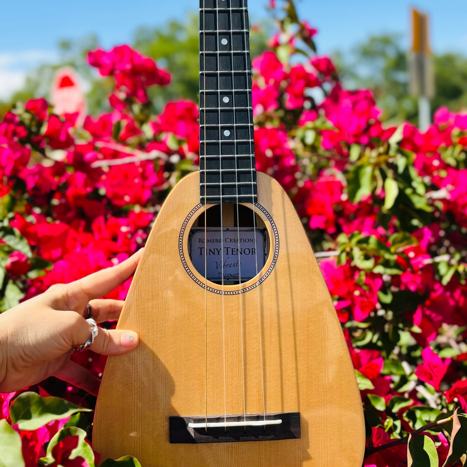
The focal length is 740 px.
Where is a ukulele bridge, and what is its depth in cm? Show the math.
Location: (235, 428)
Edge pixels: (168, 431), (299, 424)
Size in pixels = sqrt((299 - 168)^2 + (431 - 424)^2) = 131 px
Physical size: about 9.9 cm
Distance = focal length * physical size / size in pixels = 740 * 9.9 / 131 = 55.9 cm
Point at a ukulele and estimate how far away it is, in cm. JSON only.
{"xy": [231, 278], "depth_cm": 61.6}
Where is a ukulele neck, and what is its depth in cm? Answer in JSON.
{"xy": [225, 47], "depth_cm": 66.2}
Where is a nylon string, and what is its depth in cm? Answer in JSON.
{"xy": [254, 167], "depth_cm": 62.4}
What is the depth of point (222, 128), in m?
0.64
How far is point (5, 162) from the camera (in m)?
0.88
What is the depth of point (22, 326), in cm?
55.1
